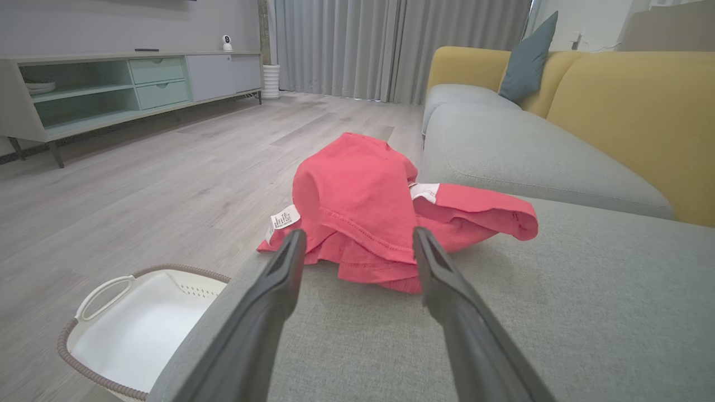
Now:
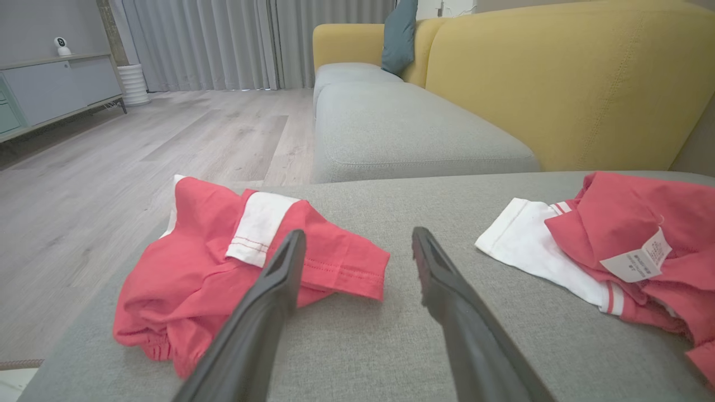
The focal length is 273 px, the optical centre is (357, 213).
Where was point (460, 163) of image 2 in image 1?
[584, 196]
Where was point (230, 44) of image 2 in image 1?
[354, 56]
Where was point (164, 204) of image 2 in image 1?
[286, 182]
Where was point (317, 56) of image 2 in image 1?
[433, 75]
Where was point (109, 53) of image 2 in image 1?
[260, 53]
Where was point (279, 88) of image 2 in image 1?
[388, 101]
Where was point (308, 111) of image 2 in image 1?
[413, 126]
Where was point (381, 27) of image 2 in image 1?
[506, 54]
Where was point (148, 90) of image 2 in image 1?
[279, 88]
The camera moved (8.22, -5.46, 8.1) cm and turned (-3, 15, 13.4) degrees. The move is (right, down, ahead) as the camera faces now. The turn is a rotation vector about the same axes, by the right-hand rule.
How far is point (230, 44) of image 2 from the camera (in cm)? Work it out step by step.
Match in image 1: (354, 56)
Lens distortion: small
Corrected for the turn = (354, 56) rotated by (3, -15, -13.4) degrees = (238, 41)
Disparity in x = 238 − 230 = 8 px, too small to triangulate
Estimated depth ≈ 311.6 cm
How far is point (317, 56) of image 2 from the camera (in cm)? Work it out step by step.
Match in image 1: (433, 75)
Lens distortion: small
Corrected for the turn = (433, 75) rotated by (3, -15, -13.4) degrees = (326, 54)
Disparity in x = 326 − 317 = 9 px, too small to triangulate
Estimated depth ≈ 258.4 cm
